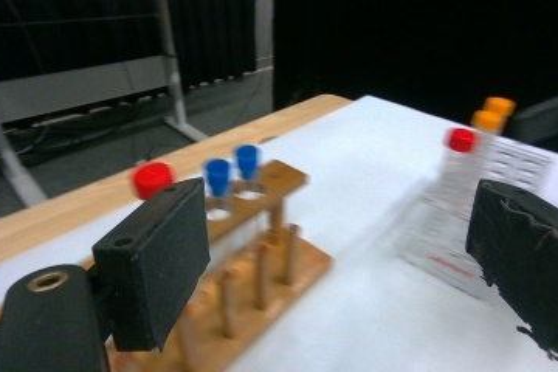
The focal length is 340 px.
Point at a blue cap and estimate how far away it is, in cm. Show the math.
Position in the image: (216, 166)
Edges: (217, 158), (217, 196)
Apparent size = 196 - 158 = 38 px
Physical size ≈ 2.2 cm
Distance from the camera = focal length × physical size / apparent size = 340 × 2.2 / 38 = 19.7 cm
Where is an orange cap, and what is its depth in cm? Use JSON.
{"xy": [499, 104], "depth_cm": 32.3}
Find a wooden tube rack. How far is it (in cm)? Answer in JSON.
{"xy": [220, 335], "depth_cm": 22.5}
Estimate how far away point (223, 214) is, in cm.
21.8
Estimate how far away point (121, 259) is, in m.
0.061
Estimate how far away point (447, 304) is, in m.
0.273
